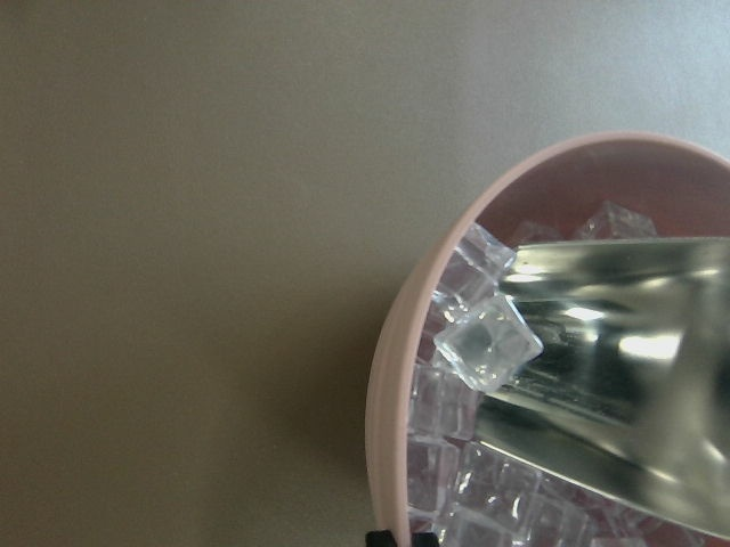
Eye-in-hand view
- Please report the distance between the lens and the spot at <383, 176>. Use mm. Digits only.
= 243
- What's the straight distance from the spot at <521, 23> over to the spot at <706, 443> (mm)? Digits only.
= 215
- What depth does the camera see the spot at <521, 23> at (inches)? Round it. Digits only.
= 11
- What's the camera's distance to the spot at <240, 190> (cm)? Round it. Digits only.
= 22
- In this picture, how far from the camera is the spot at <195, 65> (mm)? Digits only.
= 218
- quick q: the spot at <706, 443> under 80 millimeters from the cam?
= no
